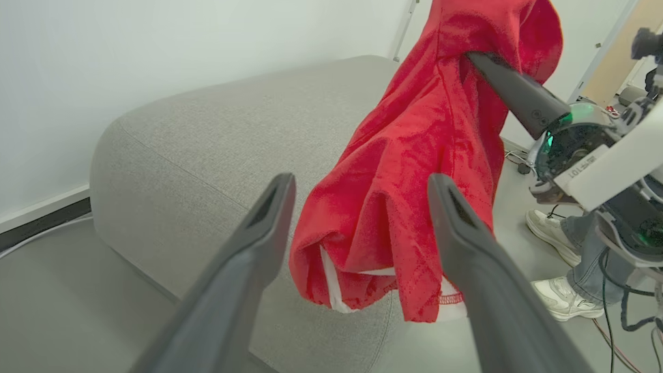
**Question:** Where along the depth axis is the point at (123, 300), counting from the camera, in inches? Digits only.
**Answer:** 22.5

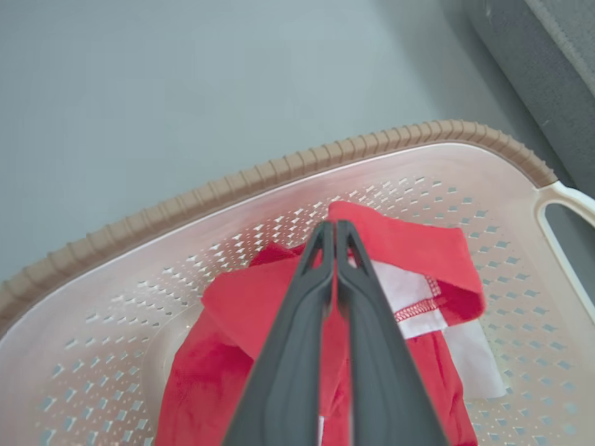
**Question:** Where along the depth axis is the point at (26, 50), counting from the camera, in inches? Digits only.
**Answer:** 8.3

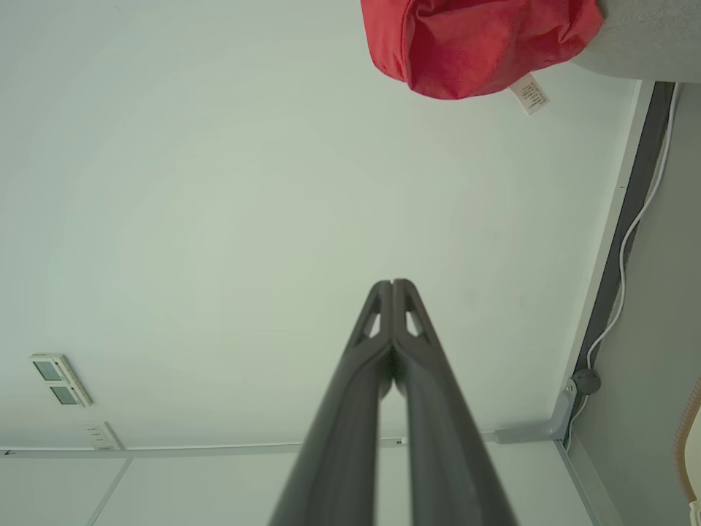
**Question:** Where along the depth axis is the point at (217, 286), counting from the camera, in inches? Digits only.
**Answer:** 26.3

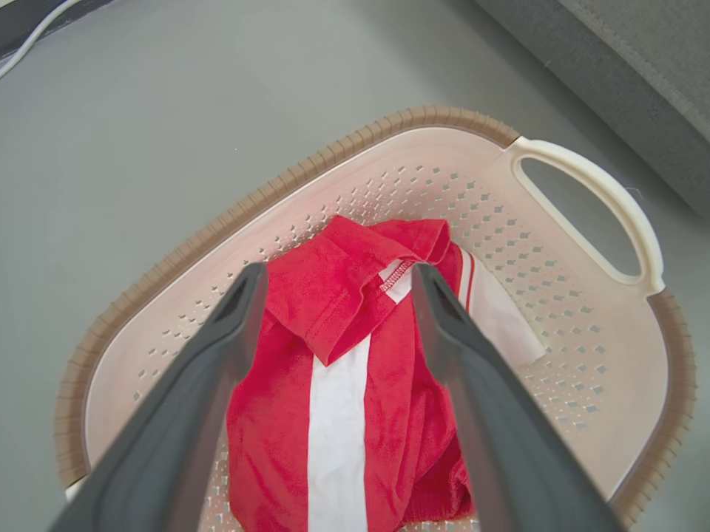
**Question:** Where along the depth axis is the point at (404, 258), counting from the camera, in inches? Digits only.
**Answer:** 8.1

